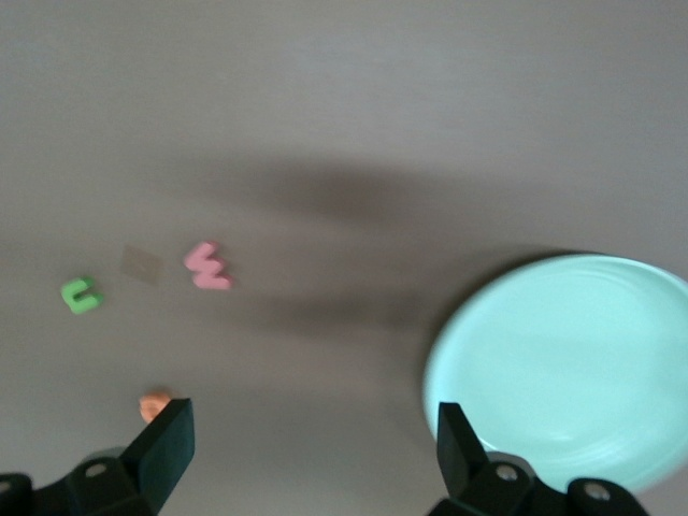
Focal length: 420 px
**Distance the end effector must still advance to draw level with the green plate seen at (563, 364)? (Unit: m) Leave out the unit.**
0.132

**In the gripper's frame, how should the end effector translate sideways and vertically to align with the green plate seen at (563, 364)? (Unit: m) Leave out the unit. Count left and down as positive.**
[-0.170, 0.032]

